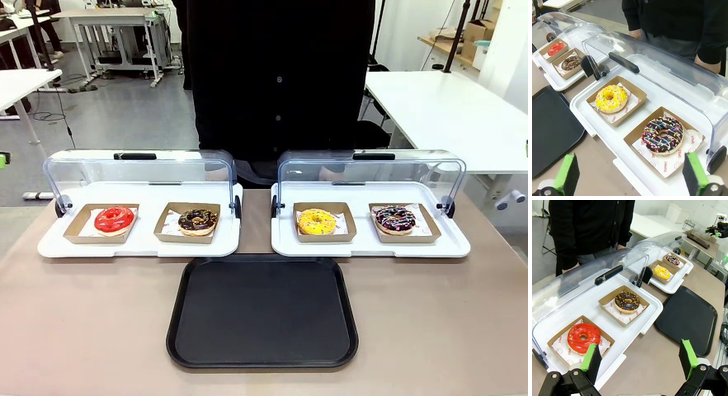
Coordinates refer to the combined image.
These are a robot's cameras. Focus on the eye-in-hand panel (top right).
**Depth estimate for the surface at <605, 114>, please.**
It's roughly 55.0 cm from the lens.

**What is the Euclidean distance between the black tray at pixel <543, 129> and the surface at <671, 36>?**
I'd say 53.2 cm.

**The black tray at pixel <543, 129> closer than the surface at <596, 180>?**
No.

**The surface at <655, 93> closer than 22 cm to the lens?**
No.

**How much is the distance from the surface at <596, 180> to the surface at <655, 93>?**
Around 27.7 cm, point to point.

**Does the surface at <566, 57> or the surface at <594, 28> sit farther from the camera?**
The surface at <566, 57> is further away.

**Can you tell if the surface at <671, 36> is more than 30 cm away from the camera?**
Yes.

